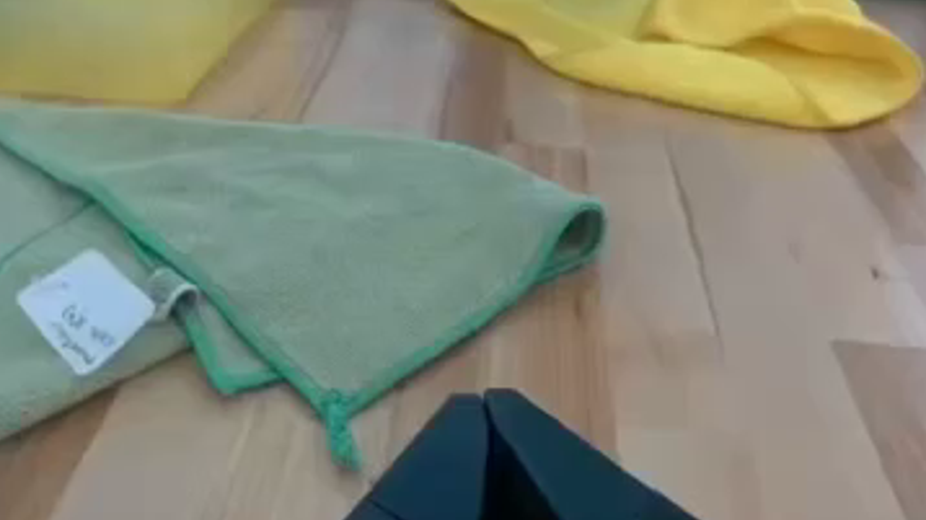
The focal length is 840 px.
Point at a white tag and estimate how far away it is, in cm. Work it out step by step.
Location: (86, 303)
Endpoints: (47, 340), (123, 274)
Apparent span = sqrt((123 - 47)^2 + (340 - 274)^2) = 101 px
True span: about 3.5 cm
Depth = focal length * true span / apparent span = 840 * 3.5 / 101 = 29.1 cm
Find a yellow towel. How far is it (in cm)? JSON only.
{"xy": [730, 37], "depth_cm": 56.3}
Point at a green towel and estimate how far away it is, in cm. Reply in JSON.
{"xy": [337, 244], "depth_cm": 35.7}
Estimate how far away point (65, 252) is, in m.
0.355
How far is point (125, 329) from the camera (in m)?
0.298
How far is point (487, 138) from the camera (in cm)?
45.8
